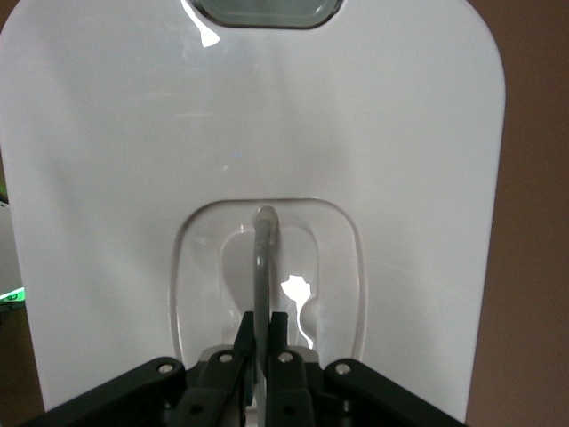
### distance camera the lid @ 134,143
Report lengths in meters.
Around 0.166 m

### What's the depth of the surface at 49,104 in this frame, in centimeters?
Around 15.6 cm

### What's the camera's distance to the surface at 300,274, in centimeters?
Around 18.8 cm

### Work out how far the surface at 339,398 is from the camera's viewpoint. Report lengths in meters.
Around 0.106 m

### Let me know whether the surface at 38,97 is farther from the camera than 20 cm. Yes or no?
No

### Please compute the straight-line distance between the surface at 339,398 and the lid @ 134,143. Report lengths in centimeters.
Around 14.2 cm

